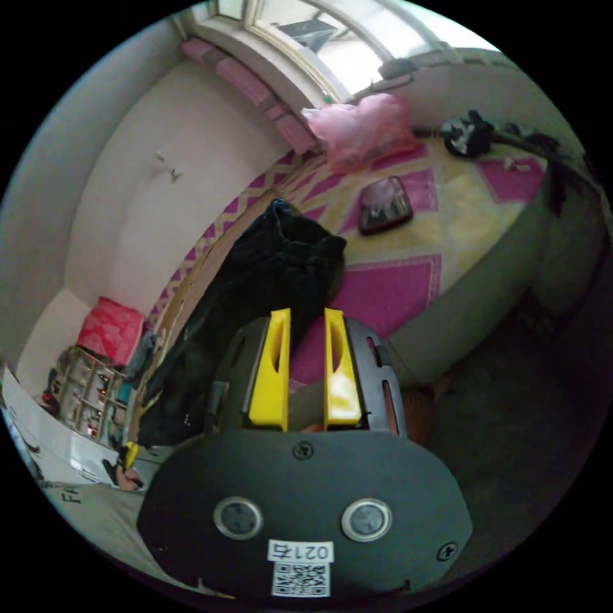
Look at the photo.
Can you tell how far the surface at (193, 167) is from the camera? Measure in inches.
About 63.9 in
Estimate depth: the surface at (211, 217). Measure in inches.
About 86.0 in
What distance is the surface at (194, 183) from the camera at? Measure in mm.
About 1784 mm
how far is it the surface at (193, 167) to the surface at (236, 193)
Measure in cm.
About 73.3 cm
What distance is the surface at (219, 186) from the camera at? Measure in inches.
About 75.6 in
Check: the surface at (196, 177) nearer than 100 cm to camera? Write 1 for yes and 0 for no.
0
